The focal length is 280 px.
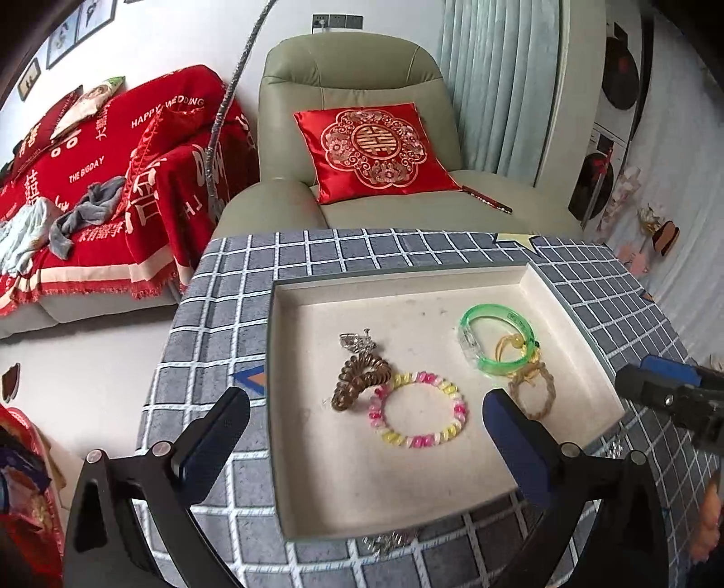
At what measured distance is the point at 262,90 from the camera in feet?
2.353

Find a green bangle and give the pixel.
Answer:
[498, 337]

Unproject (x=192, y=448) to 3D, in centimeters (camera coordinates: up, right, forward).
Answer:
(-4.1, -5.1, 6.3)

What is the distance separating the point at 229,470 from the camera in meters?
0.159

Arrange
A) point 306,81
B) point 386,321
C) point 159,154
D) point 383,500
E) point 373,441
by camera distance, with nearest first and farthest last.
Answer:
point 383,500
point 373,441
point 386,321
point 159,154
point 306,81

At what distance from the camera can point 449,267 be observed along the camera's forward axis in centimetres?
27.7

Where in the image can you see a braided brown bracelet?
[534, 394]

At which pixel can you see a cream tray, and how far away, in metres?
(407, 507), 0.148 metres

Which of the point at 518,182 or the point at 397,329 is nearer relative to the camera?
the point at 397,329

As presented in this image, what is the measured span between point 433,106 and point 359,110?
34.7cm

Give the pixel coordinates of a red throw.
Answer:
(89,177)

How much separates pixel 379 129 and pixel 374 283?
67.0 cm

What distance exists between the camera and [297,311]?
0.857 ft

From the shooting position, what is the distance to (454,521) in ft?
0.459

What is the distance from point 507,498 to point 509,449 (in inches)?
4.86

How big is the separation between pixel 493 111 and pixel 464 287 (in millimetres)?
992

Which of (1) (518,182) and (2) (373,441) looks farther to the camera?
(1) (518,182)

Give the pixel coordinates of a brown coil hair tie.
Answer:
(360, 378)

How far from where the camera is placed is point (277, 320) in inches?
9.08

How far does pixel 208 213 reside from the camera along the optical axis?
2.041ft

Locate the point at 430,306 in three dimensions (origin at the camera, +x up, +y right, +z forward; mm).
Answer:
(3, 65, 274)

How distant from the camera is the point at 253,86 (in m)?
0.956

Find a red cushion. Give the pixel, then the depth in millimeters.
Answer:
[376,149], 692 millimeters
